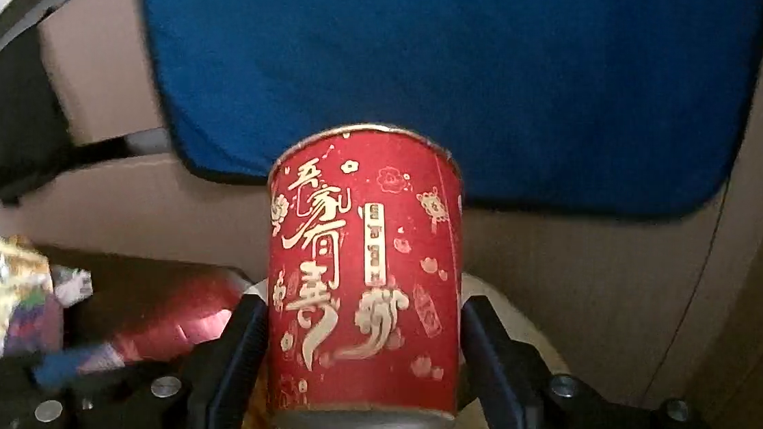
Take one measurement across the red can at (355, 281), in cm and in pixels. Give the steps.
Real size ~ 5.3 cm
Edges: (269, 281), (459, 282)
Size in the image = sqrt((459 - 269)**2 + (282 - 281)**2) = 190 px
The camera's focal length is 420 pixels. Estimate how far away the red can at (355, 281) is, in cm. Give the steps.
Depth = focal length * real size / size in the image = 420 * 5.3 / 190 = 11.7 cm
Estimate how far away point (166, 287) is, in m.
0.36
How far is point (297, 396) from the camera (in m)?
0.09
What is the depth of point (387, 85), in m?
0.22
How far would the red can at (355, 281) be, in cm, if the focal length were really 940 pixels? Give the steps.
Depth = focal length * real size / size in the image = 940 * 5.3 / 190 = 26.2 cm
